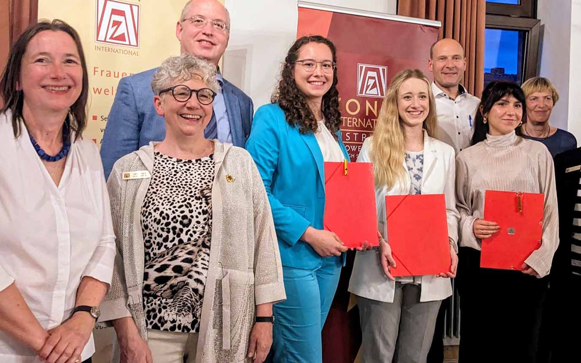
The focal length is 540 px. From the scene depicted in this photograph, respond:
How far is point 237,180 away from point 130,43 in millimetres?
1305

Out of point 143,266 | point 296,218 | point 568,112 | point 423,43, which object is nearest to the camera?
point 143,266

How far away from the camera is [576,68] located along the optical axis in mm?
3883

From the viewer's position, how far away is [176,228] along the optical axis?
1.58m

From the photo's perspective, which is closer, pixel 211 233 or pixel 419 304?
pixel 211 233

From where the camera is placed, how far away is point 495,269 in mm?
2217

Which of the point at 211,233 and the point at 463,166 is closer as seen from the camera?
the point at 211,233

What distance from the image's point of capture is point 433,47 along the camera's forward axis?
3.08 metres

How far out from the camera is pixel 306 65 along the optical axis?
2146 millimetres

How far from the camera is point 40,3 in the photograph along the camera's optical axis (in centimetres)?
250

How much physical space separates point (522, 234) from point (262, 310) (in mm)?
1154

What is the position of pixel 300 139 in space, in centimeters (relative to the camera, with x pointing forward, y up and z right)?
(210, 16, 4)

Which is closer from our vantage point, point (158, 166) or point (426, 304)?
point (158, 166)

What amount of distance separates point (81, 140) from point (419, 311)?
150cm

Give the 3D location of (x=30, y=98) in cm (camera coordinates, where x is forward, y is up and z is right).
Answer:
(137, 20, -63)

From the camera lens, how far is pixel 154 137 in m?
2.17

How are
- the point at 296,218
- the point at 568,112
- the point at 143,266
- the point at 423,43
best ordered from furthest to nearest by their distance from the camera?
the point at 568,112, the point at 423,43, the point at 296,218, the point at 143,266

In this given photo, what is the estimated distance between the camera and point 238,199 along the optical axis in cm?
166

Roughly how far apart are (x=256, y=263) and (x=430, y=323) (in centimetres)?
96

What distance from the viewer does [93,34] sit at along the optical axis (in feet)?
8.40

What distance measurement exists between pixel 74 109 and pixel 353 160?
173 cm

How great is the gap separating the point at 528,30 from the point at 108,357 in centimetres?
380

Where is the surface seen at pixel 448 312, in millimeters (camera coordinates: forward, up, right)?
(3732, -929, 1121)
